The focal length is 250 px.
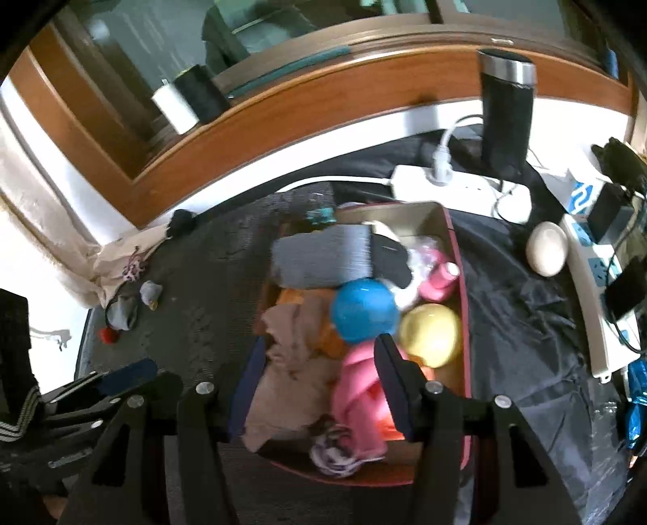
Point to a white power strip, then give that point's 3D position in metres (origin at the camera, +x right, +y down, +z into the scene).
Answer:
(456, 181), at (0.168, -0.114, 0.252)

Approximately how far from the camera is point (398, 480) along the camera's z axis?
0.117 m

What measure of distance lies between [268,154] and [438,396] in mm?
441

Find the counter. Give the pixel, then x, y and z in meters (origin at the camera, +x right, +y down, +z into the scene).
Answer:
(521, 306), at (0.199, 0.030, 0.182)

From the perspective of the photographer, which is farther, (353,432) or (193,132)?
(193,132)

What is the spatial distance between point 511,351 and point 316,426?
184 mm

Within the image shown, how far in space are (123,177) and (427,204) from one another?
0.551m

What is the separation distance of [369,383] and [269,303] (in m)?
0.124

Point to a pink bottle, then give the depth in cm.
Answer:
(442, 279), 18.0 cm

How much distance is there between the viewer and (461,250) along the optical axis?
23.9 cm

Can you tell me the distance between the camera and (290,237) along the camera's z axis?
201 mm

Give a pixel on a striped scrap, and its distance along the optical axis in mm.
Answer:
(331,452), 131 mm

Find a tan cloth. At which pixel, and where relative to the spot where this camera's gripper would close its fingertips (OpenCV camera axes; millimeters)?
(290, 363), offset (-20, 26, 37)

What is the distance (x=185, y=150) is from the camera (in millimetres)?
360

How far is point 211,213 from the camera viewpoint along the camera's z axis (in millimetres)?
465

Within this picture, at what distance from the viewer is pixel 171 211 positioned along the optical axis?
0.473 meters

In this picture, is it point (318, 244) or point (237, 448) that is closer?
point (318, 244)

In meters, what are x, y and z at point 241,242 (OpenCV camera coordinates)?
(-0.122, -0.053, 0.377)

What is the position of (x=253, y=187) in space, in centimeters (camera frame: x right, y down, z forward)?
(-12.5, -17.0, 44.9)

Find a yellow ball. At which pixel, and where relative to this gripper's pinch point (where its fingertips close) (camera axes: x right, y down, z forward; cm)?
(430, 332), offset (8.1, 0.6, 3.7)

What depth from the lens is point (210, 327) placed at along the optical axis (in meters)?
0.315

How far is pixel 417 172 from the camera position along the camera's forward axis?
0.931 ft

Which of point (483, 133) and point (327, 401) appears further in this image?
point (483, 133)
